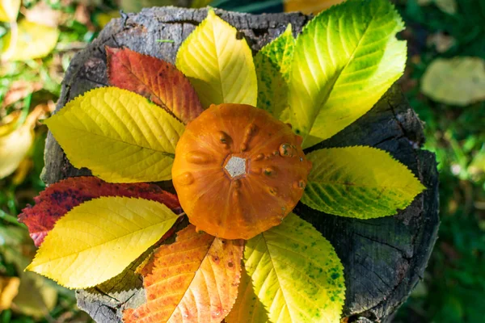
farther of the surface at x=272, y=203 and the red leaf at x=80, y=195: The red leaf at x=80, y=195
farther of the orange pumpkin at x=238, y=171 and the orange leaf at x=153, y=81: The orange leaf
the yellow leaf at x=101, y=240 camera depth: 44.0 cm
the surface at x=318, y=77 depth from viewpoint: 46.3 cm
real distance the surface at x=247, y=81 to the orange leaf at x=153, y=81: 6.8 cm
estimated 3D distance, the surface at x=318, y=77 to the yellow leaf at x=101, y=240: 19.2 cm
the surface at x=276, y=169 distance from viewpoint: 40.3 cm
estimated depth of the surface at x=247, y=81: 46.2 cm
